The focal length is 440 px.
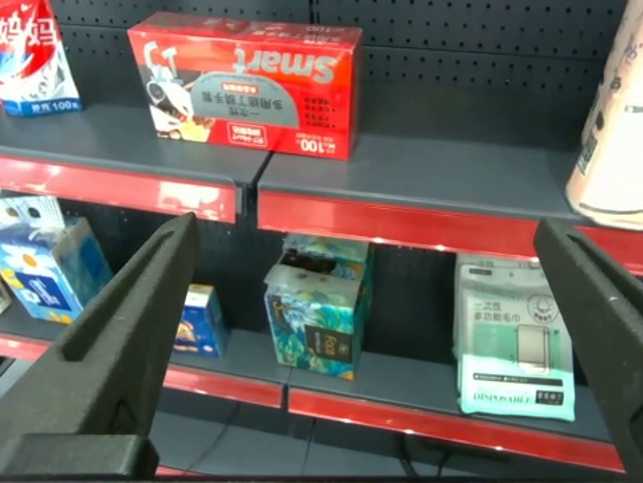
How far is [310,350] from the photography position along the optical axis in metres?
0.681

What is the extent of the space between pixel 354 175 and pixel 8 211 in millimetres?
561

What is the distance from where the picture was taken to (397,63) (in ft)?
2.041

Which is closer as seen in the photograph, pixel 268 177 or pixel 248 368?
pixel 268 177

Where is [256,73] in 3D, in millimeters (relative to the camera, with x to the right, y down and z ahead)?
(-65, -169, 450)

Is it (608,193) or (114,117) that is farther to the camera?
(114,117)

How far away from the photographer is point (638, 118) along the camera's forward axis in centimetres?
34.5

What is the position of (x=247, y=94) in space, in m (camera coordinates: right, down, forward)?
(-0.077, -0.153, 0.467)

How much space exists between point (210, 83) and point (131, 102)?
0.182 m

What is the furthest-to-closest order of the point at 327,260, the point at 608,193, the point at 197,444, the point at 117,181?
the point at 197,444 > the point at 327,260 > the point at 117,181 > the point at 608,193

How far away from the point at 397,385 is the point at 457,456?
309mm

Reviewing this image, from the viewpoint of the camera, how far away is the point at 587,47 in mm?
557

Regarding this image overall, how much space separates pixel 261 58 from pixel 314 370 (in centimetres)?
48.3

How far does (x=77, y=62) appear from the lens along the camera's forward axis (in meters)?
0.699

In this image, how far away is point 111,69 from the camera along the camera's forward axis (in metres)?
0.679

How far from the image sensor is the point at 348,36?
0.444m

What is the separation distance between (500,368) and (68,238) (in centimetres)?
69.5

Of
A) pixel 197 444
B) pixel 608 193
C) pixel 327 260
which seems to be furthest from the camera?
pixel 197 444

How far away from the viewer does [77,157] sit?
48.5cm

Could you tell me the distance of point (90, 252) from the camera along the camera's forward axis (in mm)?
740

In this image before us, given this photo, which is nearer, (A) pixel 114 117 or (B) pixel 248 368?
(A) pixel 114 117

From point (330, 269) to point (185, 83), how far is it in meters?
0.307

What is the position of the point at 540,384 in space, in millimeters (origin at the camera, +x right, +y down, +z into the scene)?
(337, 220, 663)
